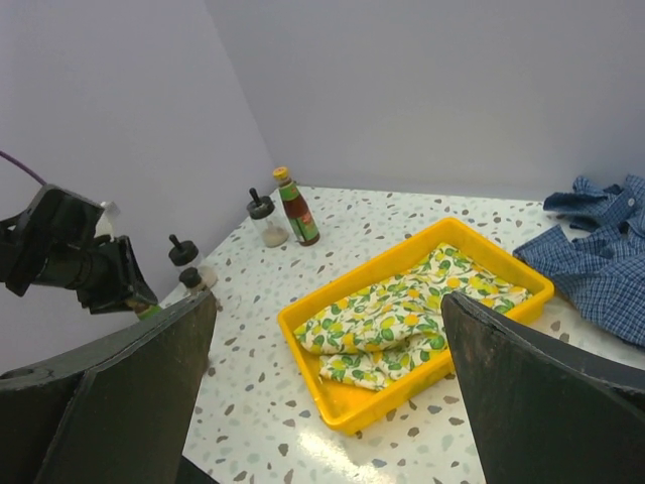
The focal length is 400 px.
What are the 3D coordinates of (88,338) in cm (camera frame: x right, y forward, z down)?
(-52.1, 84.4, 19.4)

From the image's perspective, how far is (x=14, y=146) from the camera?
0.698m

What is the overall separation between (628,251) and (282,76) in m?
0.802

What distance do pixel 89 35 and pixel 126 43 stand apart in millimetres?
73

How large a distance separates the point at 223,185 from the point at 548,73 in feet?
2.581

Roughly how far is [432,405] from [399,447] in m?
0.072

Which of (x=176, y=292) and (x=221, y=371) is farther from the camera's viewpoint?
(x=176, y=292)

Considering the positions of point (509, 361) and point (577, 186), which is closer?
point (509, 361)

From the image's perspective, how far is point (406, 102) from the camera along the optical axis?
32.89 inches

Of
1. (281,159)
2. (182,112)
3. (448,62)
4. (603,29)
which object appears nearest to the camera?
(603,29)

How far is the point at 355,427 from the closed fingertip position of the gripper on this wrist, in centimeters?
43.8

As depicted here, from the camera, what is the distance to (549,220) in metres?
0.737

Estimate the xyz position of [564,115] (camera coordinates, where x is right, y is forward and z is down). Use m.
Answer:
(0.411, 0.688, -0.233)

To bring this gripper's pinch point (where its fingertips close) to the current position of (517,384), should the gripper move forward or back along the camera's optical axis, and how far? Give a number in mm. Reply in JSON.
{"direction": "back", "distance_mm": 60}

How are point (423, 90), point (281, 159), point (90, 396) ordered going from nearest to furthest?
point (90, 396) < point (423, 90) < point (281, 159)

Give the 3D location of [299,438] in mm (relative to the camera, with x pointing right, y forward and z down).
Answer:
(-44, 569, 274)

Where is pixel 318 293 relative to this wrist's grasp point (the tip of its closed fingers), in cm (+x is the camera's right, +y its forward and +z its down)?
(-1.9, 54.2, 6.2)

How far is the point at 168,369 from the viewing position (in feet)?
0.349

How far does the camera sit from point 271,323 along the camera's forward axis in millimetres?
766

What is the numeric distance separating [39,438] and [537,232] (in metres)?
0.790

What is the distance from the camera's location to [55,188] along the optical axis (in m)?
0.457

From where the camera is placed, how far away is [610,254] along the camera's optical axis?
1.910 ft

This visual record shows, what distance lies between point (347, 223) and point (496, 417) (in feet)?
2.765

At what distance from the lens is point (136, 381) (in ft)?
0.294

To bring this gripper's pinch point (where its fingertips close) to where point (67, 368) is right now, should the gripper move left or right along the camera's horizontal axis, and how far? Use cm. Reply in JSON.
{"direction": "left", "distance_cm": 4.8}

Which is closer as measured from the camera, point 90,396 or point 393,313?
point 90,396

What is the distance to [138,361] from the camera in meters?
0.090
